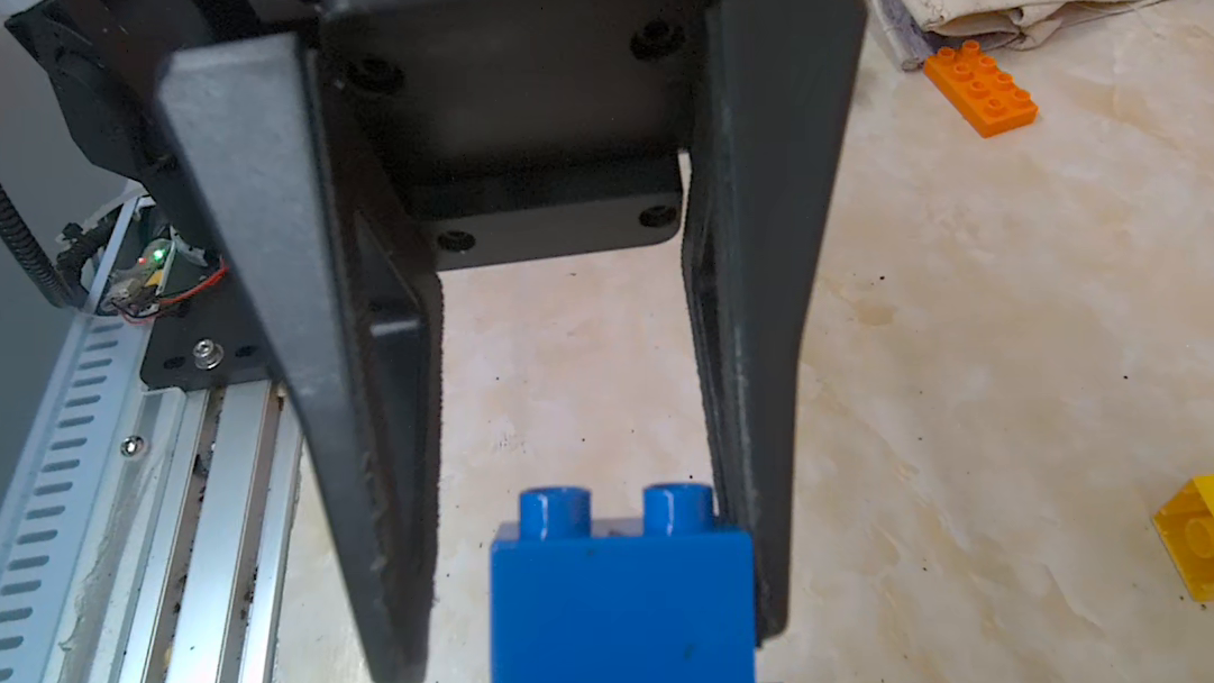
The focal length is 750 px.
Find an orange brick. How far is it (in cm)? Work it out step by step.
Pixel: (966, 72)
Endpoints: (940, 49), (1016, 126)
Size in pixels = sqrt((1016 - 940)**2 + (126 - 49)**2) = 108 px
Physical size ~ 6.3 cm
Depth = focal length * physical size / size in pixels = 750 * 6.3 / 108 = 43.8 cm
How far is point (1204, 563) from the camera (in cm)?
26.7
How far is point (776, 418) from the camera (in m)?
0.097
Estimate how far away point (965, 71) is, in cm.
43.7
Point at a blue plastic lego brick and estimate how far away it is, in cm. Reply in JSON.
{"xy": [622, 620], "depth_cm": 9.2}
